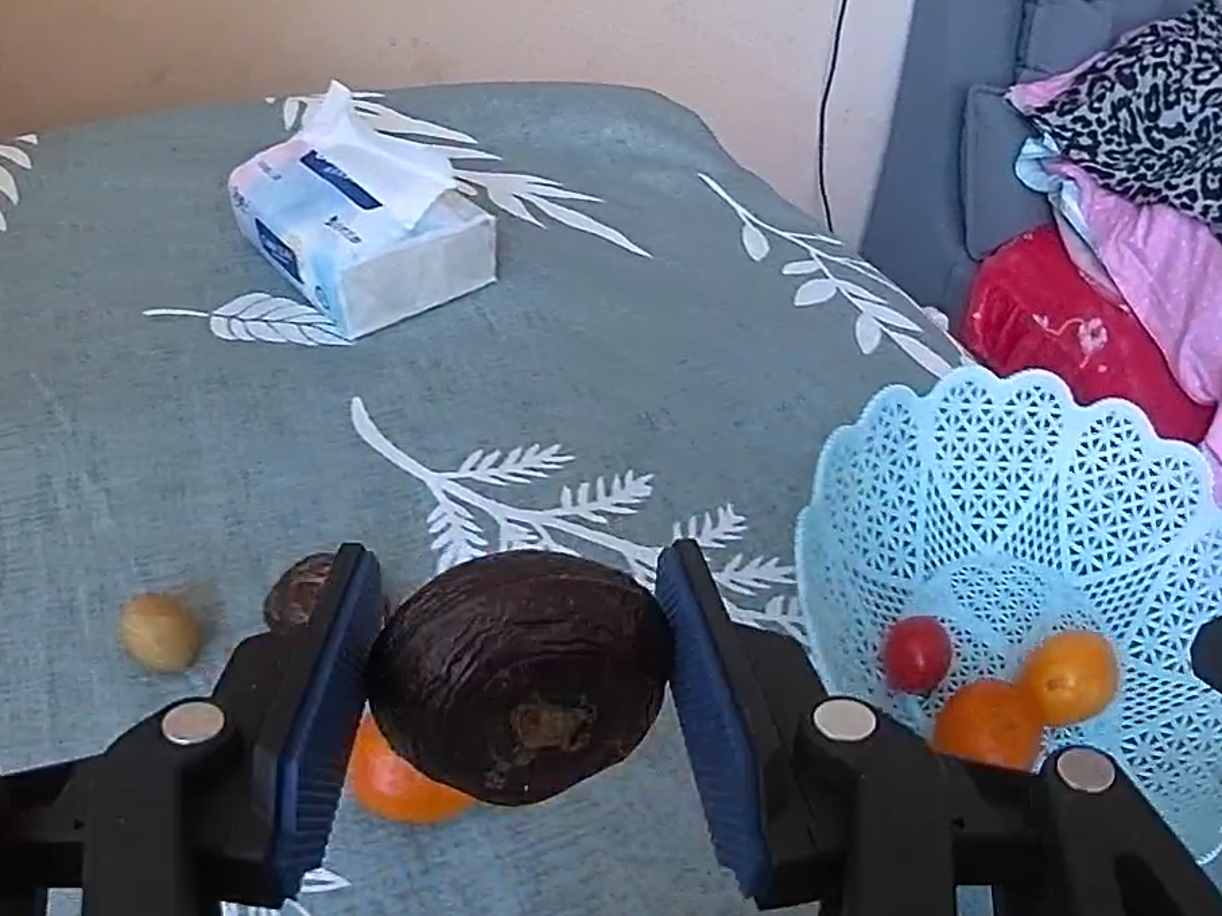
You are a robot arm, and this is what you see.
### If you measured both the tissue pack near column 359, row 218 and the orange near column 1069, row 675, which would turn out narrower?
orange

### Does sliding the tissue pack near column 359, row 218 across to the orange near column 1069, row 675 bring it closer to the camera or take it farther from the camera?
closer

### Starting at the small yellow-brown fruit near column 163, row 632 in the picture, would you move down or up to reach the tissue pack near column 359, row 218?
up

### Which is it in the photo: is the small yellow-brown fruit near column 163, row 632 to the left or to the right of the orange near column 1069, row 675?
left

### Toward the small yellow-brown fruit near column 163, row 632: does the dark fruit near column 523, row 675 go closer to the camera or farther from the camera?
farther

### For the tissue pack near column 359, row 218, the stationary target, which direction must the orange near column 1069, row 675 be moved horizontally in the image?
left

